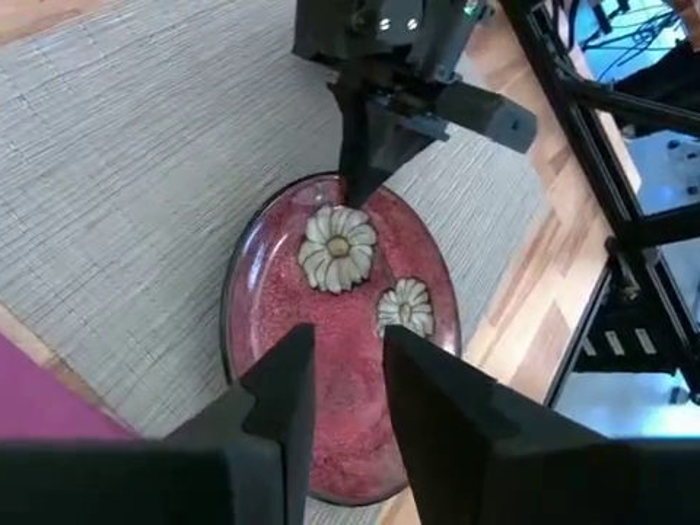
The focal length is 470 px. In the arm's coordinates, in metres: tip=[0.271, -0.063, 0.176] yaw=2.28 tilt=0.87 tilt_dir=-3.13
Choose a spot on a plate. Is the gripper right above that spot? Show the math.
Plate: pixel (271, 299)
Going straight down, the gripper lands at: (125, 377)
Offset right in the image ≈ 0.085 m
Offset up in the image ≈ 0.052 m
Image right, in the arm's axes = (cos(yaw), sin(yaw)) = (cos(2.28), sin(2.28)) = (-0.651, 0.759)
Image up, in the arm's axes = (-sin(yaw), cos(yaw)) = (-0.759, -0.651)
Move = offset right × image right + offset up × image up = 0.085 × (-0.651, 0.759) + 0.052 × (-0.759, -0.651) = (-0.095, 0.031) m
Goal = tip + move = (0.271, -0.063) + (-0.095, 0.031) = (0.176, -0.032) m
Length of the move = √((-0.095)² + 0.031²) = 0.100 m
Lined up (within 0.02 m)? 0.100 ≥ 0.02, so no
